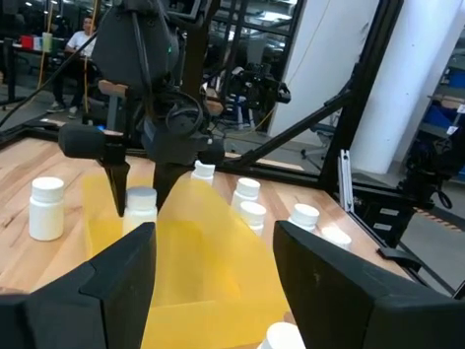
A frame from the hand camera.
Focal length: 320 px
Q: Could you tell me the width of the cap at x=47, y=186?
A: 34 mm
